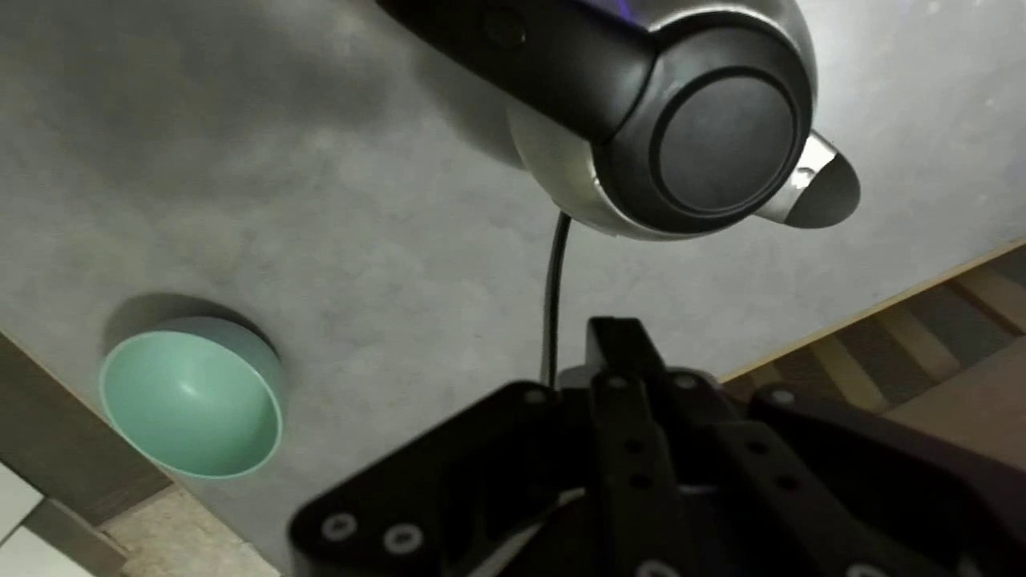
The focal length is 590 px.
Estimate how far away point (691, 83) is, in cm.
20.7
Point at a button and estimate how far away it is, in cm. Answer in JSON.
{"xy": [515, 34], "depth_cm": 20.8}
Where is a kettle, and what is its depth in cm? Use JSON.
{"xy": [660, 86], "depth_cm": 20.7}
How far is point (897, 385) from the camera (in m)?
0.510
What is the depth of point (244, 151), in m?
0.455
